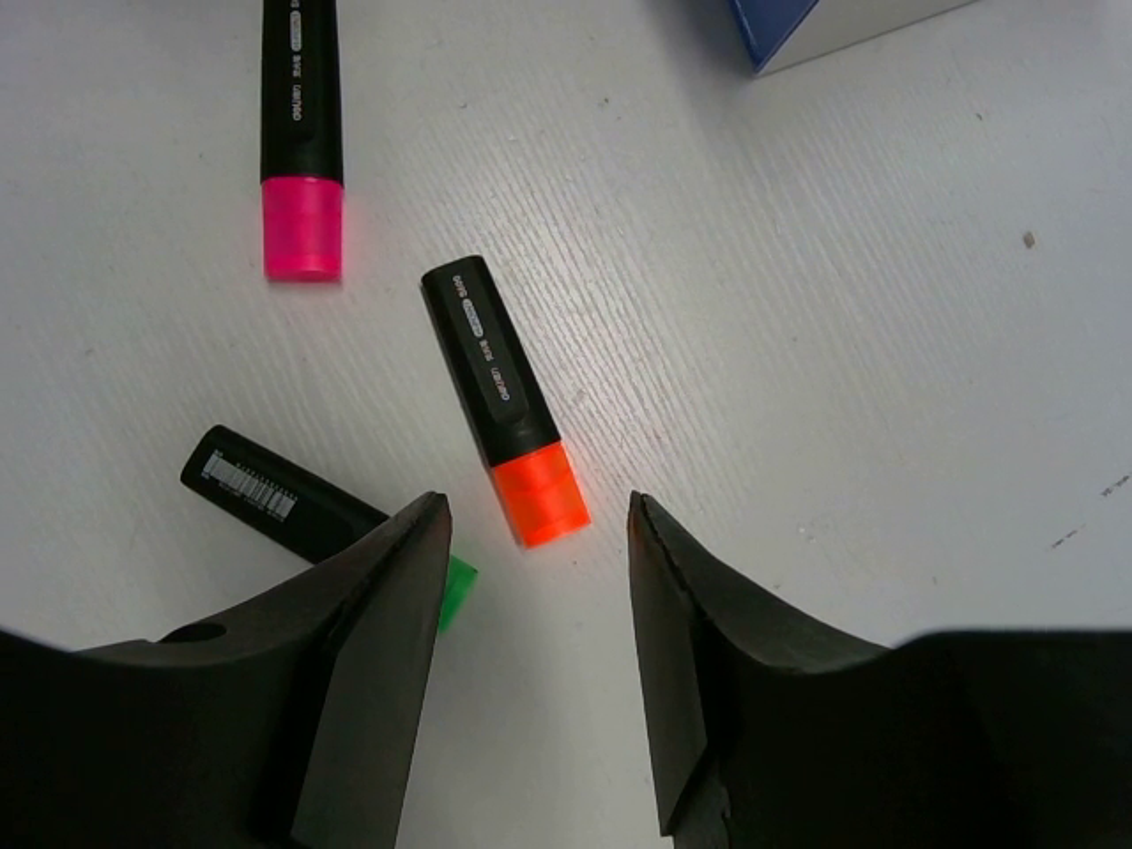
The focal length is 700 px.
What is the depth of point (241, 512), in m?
0.234
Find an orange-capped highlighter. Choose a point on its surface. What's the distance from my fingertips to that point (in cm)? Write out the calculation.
Where the fingertips would meet: pixel (537, 512), depth: about 14.9 cm
Orange-capped highlighter: pixel (504, 405), depth: about 24.3 cm
Forward = object depth - fingertip depth = 24.3 - 14.9 = 9.4 cm
Right of the fingertips: about -1.5 cm
Down from the fingertips: about -2.7 cm
Total distance = sqrt(forward^2 + right^2 + down^2) = sqrt(9.4^2 + (-1.5)^2 + (-2.7)^2) = 9.9 cm
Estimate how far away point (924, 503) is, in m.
0.282
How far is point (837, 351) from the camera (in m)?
0.277
